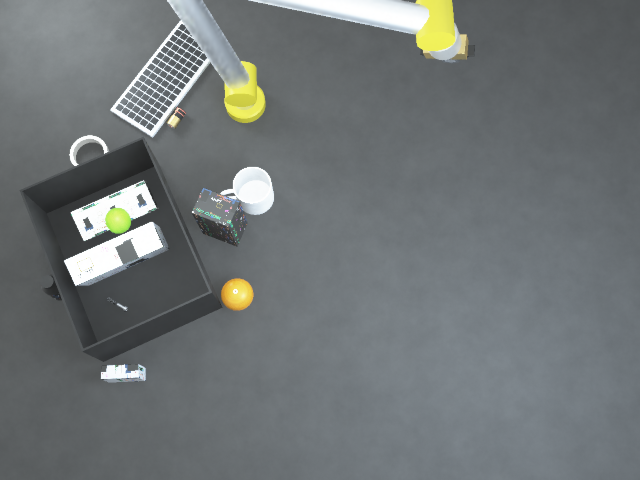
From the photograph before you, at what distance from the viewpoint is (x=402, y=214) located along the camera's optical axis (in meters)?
2.038

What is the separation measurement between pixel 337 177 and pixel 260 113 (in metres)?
0.251

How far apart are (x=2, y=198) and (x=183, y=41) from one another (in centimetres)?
59.6

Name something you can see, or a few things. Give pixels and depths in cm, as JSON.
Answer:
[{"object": "mug", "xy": [252, 190], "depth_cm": 205.8}]

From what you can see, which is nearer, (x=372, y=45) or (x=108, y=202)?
(x=108, y=202)

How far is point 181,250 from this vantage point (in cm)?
202.2

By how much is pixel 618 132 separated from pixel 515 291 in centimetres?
48.6

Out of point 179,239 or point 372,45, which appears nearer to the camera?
point 179,239

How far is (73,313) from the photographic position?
185.2 cm

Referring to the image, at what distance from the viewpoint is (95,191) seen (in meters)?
2.062

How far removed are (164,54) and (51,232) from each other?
20.98 inches

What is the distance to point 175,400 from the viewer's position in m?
1.930

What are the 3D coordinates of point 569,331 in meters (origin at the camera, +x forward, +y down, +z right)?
(1.954, 0.211, 0.577)

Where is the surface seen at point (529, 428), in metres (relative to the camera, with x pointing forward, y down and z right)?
(1.897, 0.423, 0.470)

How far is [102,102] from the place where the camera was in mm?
2134

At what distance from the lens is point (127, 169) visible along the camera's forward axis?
2030 mm

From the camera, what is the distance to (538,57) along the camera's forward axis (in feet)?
7.030

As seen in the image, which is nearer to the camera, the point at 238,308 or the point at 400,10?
the point at 400,10
